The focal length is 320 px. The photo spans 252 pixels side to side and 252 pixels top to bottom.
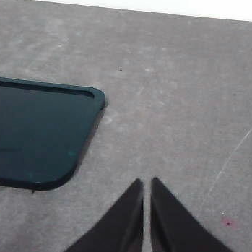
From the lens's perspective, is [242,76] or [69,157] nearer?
[69,157]

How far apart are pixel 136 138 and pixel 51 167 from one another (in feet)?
0.292

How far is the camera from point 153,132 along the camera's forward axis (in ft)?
1.124

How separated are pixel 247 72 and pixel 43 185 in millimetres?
333

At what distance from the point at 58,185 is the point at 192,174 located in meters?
0.117

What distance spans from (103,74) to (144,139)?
150 mm

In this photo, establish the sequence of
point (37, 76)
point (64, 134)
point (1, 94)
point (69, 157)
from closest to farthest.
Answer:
point (69, 157), point (64, 134), point (1, 94), point (37, 76)

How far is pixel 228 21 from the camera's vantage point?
652 mm

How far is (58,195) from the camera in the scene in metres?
0.271

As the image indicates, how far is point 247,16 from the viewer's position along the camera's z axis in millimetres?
639

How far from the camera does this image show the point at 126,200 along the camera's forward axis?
4.07 inches

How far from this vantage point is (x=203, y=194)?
0.273 metres

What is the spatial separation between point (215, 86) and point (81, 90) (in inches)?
6.92

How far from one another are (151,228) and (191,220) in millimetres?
28

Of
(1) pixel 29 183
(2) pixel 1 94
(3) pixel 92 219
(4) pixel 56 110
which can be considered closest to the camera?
(3) pixel 92 219

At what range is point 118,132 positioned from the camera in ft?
1.120

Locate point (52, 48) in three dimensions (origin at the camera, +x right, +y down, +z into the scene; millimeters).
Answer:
(-113, -122, 510)

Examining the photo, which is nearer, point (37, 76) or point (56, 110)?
point (56, 110)

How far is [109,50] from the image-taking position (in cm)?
51.1

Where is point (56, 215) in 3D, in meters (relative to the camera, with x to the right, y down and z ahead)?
(-0.052, 0.068, 0.255)

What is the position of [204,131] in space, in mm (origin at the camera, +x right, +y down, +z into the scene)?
(84, 6, 345)

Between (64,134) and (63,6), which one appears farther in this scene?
(63,6)

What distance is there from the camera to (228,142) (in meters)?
0.331
